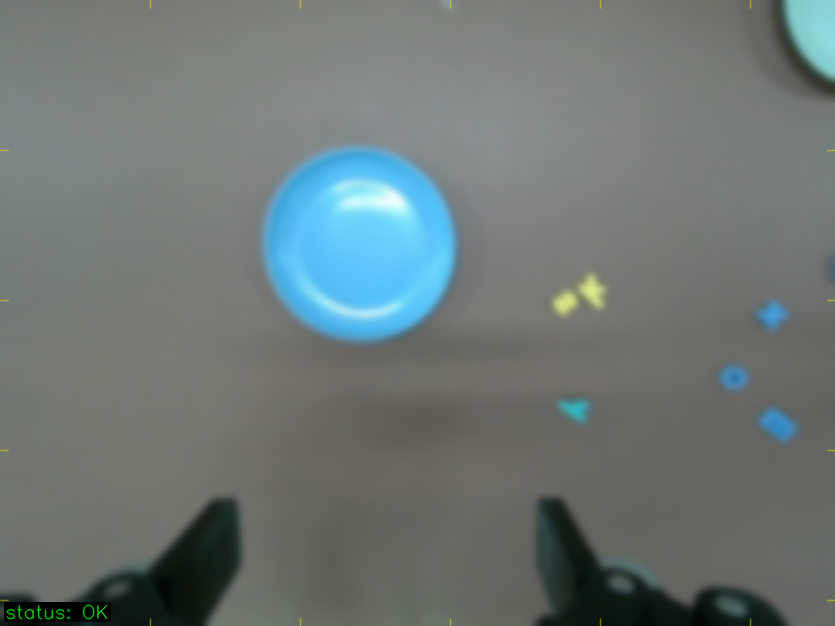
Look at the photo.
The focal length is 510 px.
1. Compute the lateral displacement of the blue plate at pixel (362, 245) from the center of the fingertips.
The lateral move that lines the hand up with the blue plate at pixel (362, 245) is 54 millimeters to the left.
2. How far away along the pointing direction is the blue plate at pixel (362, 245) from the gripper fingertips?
The approach depth from the fingertips to the blue plate at pixel (362, 245) is about 387 millimeters.
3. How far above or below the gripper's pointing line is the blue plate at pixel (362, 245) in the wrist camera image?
In the tool frame, the up-or-down offset from the tool line to the blue plate at pixel (362, 245) is 107 millimeters up.
